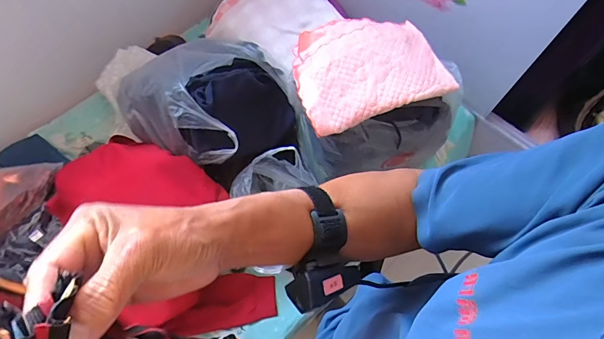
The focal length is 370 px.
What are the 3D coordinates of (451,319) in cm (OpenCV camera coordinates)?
(10.8, 10.8, 26.8)

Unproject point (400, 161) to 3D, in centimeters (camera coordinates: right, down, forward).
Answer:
(26.7, -2.2, 100.7)

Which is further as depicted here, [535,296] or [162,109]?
[162,109]

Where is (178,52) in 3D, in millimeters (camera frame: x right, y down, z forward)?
(-320, -304, 960)

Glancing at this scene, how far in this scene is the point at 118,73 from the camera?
3.739ft

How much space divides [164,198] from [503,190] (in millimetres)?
721

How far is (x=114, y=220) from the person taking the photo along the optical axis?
0.771 feet

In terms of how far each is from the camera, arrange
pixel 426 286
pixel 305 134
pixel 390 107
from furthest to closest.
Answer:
1. pixel 305 134
2. pixel 390 107
3. pixel 426 286

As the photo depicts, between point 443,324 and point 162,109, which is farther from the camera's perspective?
point 162,109

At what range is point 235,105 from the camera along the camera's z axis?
0.962 metres

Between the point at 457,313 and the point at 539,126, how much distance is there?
1.136 m

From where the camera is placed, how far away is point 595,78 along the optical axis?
1027mm

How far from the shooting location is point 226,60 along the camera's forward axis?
93.6 centimetres

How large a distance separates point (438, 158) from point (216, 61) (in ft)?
2.510

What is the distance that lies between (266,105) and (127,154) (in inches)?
14.74

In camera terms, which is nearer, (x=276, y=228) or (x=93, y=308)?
(x=93, y=308)

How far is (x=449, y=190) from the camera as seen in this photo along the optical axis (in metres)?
0.341

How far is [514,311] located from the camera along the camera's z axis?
223mm

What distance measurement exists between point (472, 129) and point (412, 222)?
0.923 meters

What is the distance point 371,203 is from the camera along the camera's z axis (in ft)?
1.160

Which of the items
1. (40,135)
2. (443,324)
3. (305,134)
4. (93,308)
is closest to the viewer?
(93,308)

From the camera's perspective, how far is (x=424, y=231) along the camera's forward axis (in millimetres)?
350

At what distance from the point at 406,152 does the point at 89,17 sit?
1.762m
